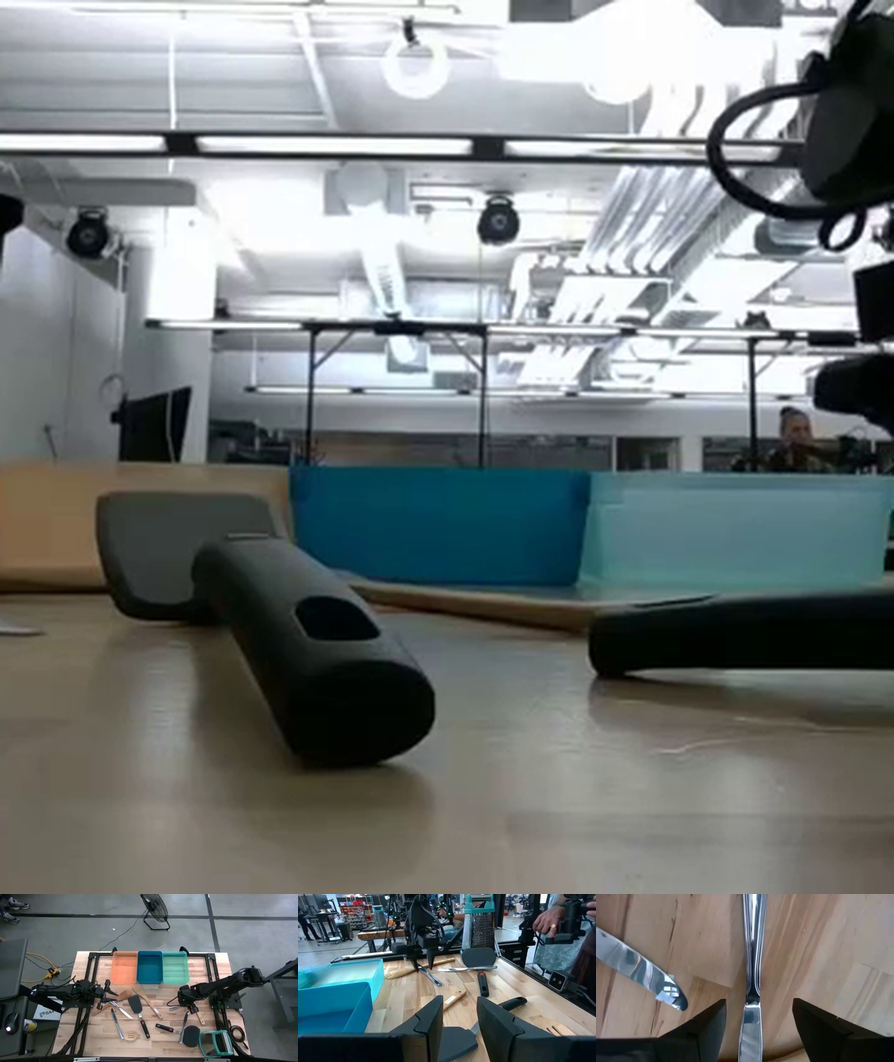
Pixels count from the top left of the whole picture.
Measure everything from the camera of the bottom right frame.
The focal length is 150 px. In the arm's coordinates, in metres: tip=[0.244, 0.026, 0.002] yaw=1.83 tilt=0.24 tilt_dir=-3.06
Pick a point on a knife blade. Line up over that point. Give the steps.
Knife blade: pixel (640, 970)
Spot straight below the gripper: (761, 1000)
Gap right in the image ≈ -0.093 m
Gap up in the image ≈ 0.023 m
Image right, in the arm's axes = (cos(yaw), sin(yaw)) = (cos(1.83), sin(1.83)) = (-0.256, 0.967)
Image up, in the arm's axes = (-sin(yaw), cos(yaw)) = (-0.967, -0.256)
Move = gap right * image right + gap up * image up = -0.093 * (-0.256, 0.967) + 0.023 * (-0.967, -0.256) = (0.002, -0.096) m
Target = tip + move = (0.244, 0.026) + (0.002, -0.096) = (0.246, -0.070) m
Length of the move = sqrt(0.002^2 + (-0.096)^2) = 0.096 m
Lined up before moving (within 0.02 m)? 0.096 >= 0.02, so no
